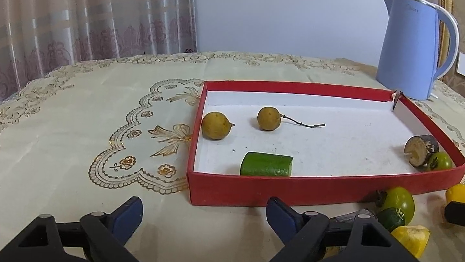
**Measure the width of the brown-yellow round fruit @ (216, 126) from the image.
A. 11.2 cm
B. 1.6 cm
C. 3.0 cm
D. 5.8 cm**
C.

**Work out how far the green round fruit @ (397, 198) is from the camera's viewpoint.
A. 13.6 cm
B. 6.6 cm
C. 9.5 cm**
A.

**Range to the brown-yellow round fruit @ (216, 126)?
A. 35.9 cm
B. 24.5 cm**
B.

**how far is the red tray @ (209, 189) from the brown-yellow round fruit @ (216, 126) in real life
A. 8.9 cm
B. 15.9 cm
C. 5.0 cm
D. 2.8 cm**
A.

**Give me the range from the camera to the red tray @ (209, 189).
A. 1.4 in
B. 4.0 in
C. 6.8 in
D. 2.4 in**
C.

